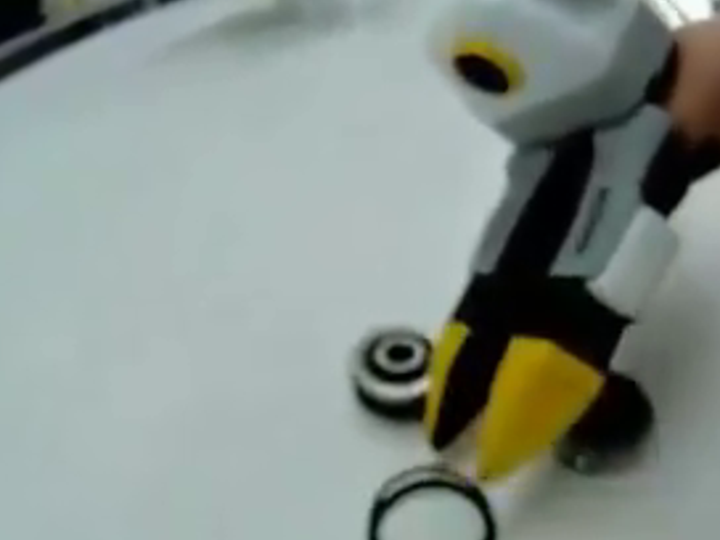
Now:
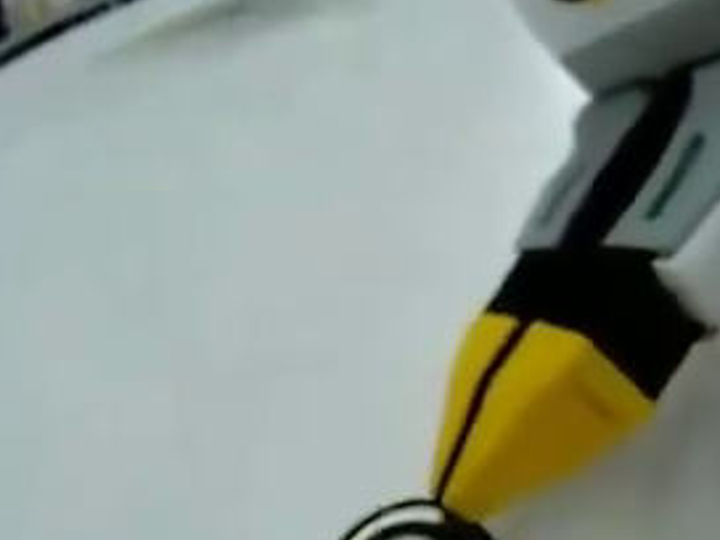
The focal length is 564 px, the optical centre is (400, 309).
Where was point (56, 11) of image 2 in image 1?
[92, 3]
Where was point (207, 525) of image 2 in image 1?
[296, 349]
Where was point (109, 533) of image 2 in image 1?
[225, 358]
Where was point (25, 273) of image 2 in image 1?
[133, 210]
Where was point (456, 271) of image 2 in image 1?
[459, 216]
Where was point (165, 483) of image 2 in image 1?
[265, 328]
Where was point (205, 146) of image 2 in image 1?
[272, 129]
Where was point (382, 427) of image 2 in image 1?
[409, 298]
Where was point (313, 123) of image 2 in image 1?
[357, 117]
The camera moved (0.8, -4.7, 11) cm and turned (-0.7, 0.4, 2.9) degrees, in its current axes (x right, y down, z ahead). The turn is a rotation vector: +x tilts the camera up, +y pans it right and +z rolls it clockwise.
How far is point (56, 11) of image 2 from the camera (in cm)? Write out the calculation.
Same point in image 1: (92, 3)
Lens distortion: too large to triangulate
Depth ~ 176.1 cm
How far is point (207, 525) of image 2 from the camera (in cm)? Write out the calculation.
Same point in image 1: (296, 349)
Lens distortion: too large to triangulate
Depth ~ 15.5 cm
